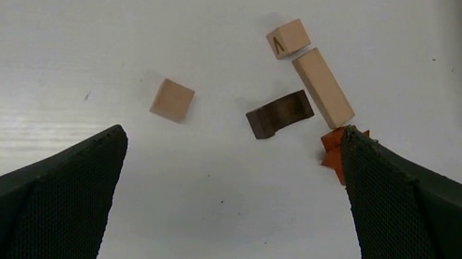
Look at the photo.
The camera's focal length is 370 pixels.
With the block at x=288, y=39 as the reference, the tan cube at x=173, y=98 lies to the left in the picture.
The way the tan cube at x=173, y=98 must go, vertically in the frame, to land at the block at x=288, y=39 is up.
